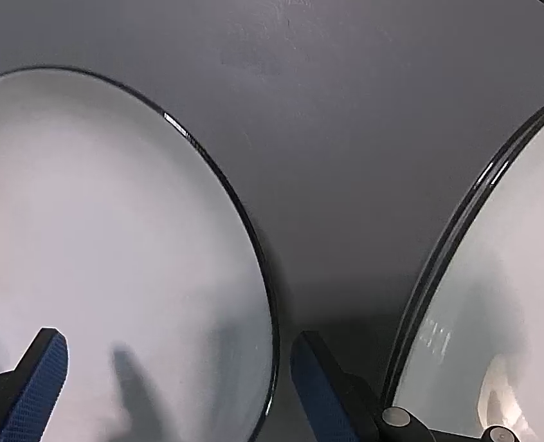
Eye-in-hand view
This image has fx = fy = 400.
Query: camera to the point at column 388, row 432 longer than camera to the point at column 52, row 62? Reply YES or NO.
Result: NO
Query: In this picture, how far from the camera is the point at column 35, row 421?
Result: 7.3 centimetres
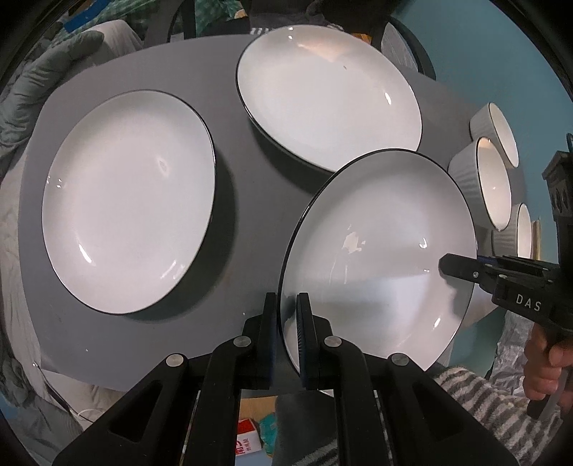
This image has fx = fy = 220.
Query: camera to the point at column 268, row 213 longer than camera to the point at column 312, row 288? Reply YES or NO.
Result: YES
Query: In this picture, how far from the camera is the point at column 411, row 186?
Result: 13.2 centimetres
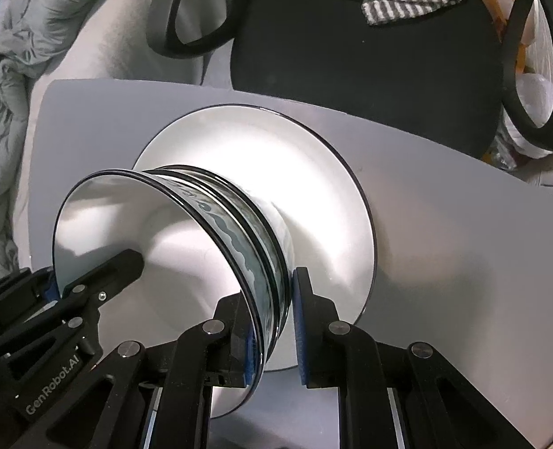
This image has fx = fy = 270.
Query: camera to the point at column 202, row 264 longer than camera to the point at column 190, row 140? Reply YES or NO.
Result: NO
Query: In this picture, how far from the camera is the point at column 376, row 435?
Result: 4.0 centimetres
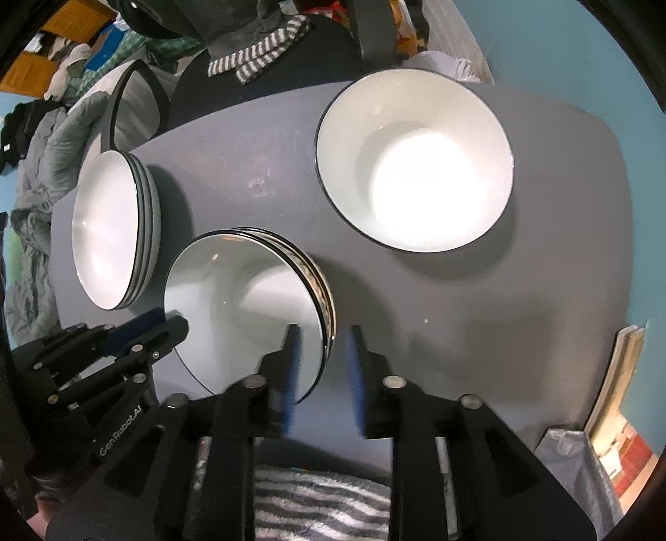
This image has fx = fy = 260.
Query: camera to the point at column 367, row 108 longer than camera to the point at column 346, row 231? Reply YES or NO.
Result: NO
Query: In this picture, how far from the camera is the point at column 447, row 267?
Result: 17.2 centimetres
